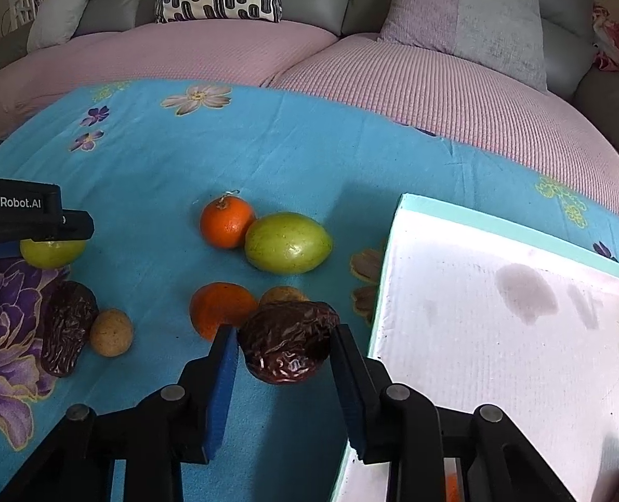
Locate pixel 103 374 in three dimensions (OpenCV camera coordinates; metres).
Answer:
(-0.109, 0.067, 0.135)

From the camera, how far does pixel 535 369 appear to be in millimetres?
151

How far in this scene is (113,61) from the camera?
0.475m

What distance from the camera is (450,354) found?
0.158 meters

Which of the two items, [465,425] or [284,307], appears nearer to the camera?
[465,425]

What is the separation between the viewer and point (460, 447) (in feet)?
0.207

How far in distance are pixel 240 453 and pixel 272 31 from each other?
74.8 centimetres

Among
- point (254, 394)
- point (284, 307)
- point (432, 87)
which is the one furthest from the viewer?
point (432, 87)

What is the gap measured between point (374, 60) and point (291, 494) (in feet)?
1.823

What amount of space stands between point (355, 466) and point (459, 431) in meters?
0.078

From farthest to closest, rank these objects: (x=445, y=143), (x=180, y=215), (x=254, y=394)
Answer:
1. (x=445, y=143)
2. (x=180, y=215)
3. (x=254, y=394)

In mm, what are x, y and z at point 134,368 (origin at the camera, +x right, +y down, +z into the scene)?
(-91, 63, 141)

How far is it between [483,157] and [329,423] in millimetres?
294

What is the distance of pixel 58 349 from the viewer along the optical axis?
0.121 m

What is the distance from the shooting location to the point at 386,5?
63.6 centimetres

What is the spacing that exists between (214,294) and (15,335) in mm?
149

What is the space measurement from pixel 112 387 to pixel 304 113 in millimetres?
293

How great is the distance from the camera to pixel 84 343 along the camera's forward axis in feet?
0.444

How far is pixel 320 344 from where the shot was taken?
0.115m

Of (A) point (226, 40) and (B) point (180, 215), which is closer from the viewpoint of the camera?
(B) point (180, 215)

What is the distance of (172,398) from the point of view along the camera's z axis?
70 millimetres

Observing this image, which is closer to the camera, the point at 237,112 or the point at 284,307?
the point at 284,307

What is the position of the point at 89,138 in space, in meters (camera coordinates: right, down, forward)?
(-0.237, -0.125, 0.272)
